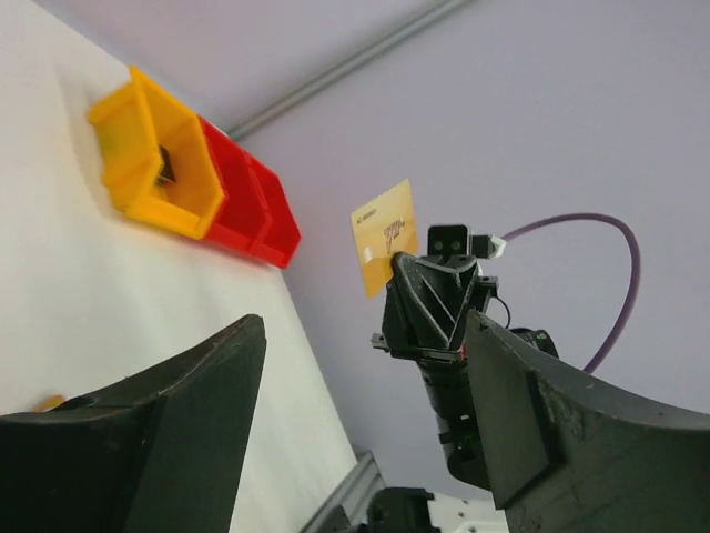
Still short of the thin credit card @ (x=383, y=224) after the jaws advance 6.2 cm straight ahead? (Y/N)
Y
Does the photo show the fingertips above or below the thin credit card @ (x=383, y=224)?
below
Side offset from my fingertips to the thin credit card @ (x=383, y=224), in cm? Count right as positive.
+1.2
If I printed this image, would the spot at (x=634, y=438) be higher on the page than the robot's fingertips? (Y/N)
N
